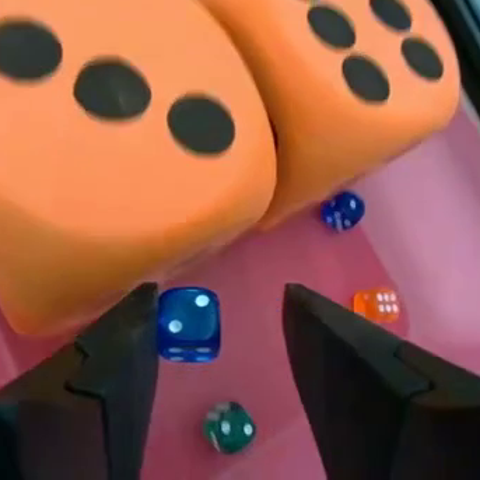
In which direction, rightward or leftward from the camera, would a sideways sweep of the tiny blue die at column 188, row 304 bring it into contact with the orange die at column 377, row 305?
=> rightward
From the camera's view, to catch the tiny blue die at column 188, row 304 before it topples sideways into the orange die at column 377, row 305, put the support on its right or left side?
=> right
